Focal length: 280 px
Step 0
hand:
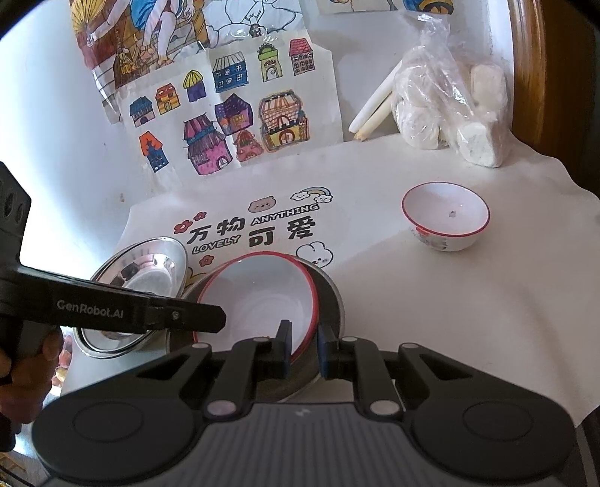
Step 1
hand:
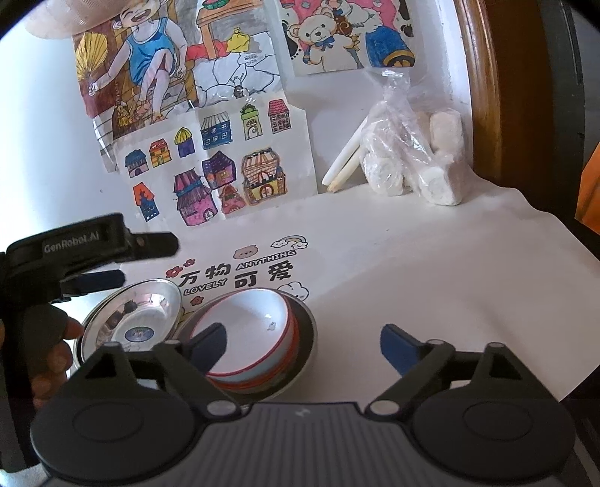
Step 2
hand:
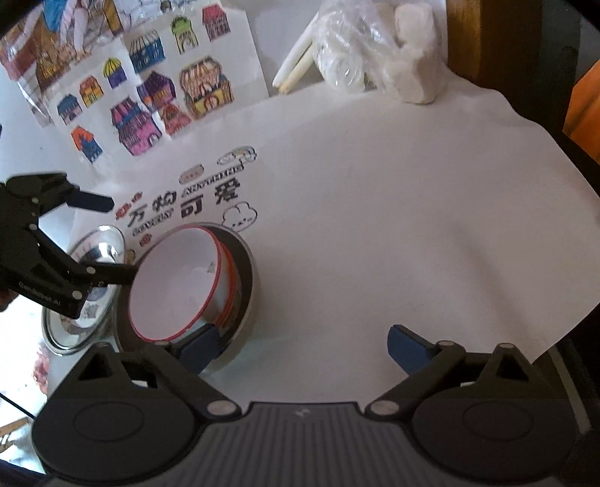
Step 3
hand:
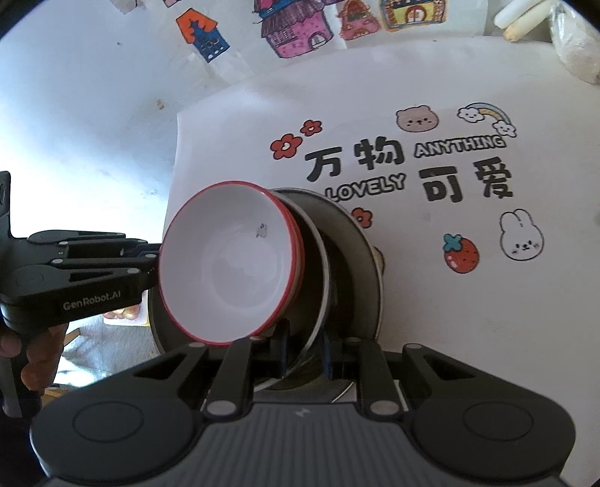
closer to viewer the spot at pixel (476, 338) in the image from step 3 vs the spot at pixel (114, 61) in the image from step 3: The spot at pixel (476, 338) in the image from step 3.
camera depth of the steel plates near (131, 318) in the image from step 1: 31.2 cm.
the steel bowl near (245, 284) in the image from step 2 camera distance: 17.2 cm.
